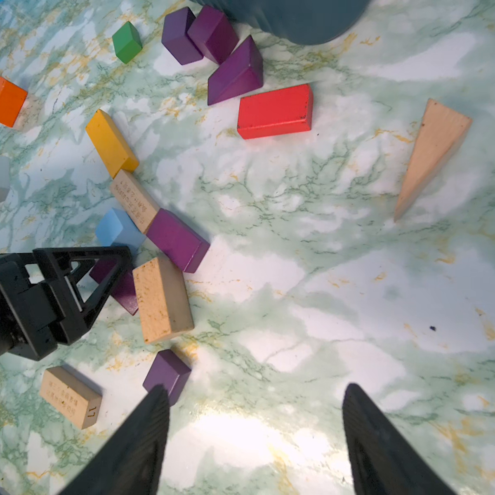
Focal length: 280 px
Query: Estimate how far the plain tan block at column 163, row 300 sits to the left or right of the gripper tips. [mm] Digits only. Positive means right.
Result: -67
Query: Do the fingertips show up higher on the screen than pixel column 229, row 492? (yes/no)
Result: yes
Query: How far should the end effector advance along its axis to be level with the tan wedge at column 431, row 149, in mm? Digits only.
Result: 99
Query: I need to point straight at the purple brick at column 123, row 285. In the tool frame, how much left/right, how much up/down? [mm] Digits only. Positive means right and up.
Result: (-121, -64)
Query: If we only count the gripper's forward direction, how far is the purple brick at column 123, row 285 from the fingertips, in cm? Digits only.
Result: 15.4
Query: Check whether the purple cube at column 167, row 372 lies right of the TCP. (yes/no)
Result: no
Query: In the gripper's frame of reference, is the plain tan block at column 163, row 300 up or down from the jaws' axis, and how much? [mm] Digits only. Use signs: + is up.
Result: -46
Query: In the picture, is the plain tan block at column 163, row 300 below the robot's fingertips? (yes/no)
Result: no
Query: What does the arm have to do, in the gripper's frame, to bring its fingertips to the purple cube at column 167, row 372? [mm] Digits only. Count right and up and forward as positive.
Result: (-65, -97, 91)
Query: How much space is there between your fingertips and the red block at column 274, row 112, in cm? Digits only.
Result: 19.3
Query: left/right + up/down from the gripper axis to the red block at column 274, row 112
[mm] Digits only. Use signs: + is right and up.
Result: (19, 76)
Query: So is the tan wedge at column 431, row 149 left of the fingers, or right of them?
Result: right
